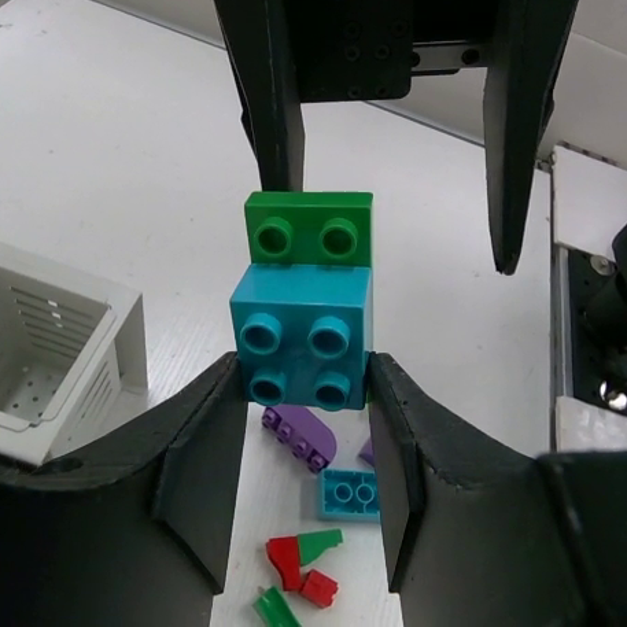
For a time-of-flight sensor at the lens, would the joined teal-and-green brick at (292,228) or the purple brick at (297,427) return its echo earlier? Answer the joined teal-and-green brick at (292,228) or the purple brick at (297,427).

the joined teal-and-green brick

Assuming they are the same real size, which would fill less of this camera's frame, the joined teal-and-green brick at (292,228) or the purple brick at (297,427)?

the purple brick

Which of the joined teal-and-green brick at (292,228) or the purple brick at (297,427) leaves more empty space between itself and the top of the image?

the purple brick

